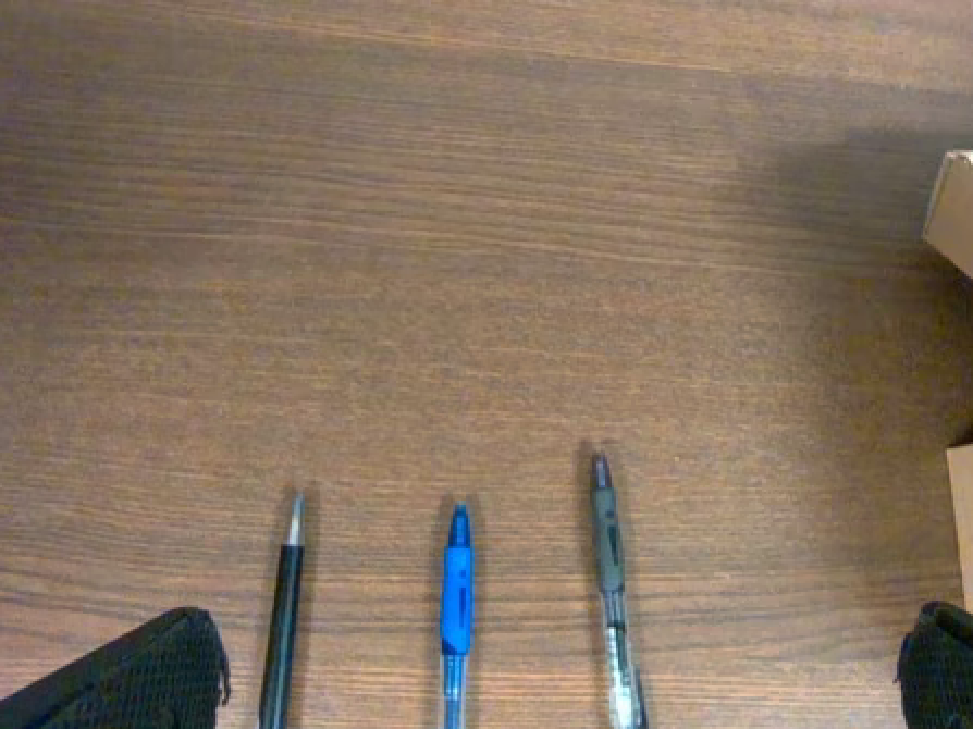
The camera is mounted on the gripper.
From the camera's angle, does the grey pen at [625, 684] head right if it's pushed at the blue pen at [456, 601]?
Answer: no
If a vertical line through the gripper splits the frame and I delete the piece lacking the blue pen at [456, 601], is it the right or left piece that gets deleted?
Answer: right
